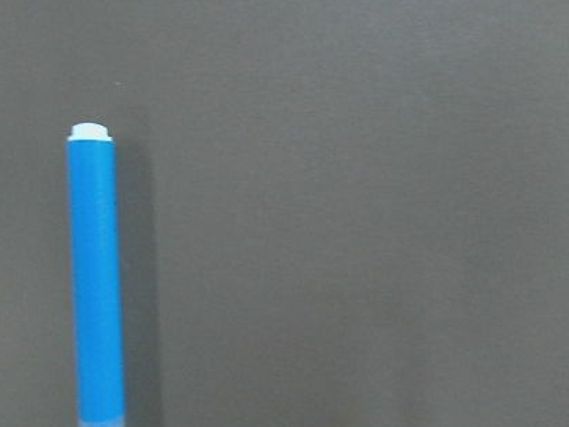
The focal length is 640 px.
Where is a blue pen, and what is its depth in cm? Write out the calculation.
Position in the image: (89, 148)
Edge pixels: (75, 313), (121, 311)
Size in pixels = √((121 − 75)² + (313 − 311)²) = 46 px
True size ≈ 1.3 cm
Distance from the camera = focal length × true size / size in pixels = 640 × 1.3 / 46 = 18.1 cm
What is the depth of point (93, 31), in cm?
21.2
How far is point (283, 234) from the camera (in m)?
0.202
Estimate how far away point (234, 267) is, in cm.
20.2
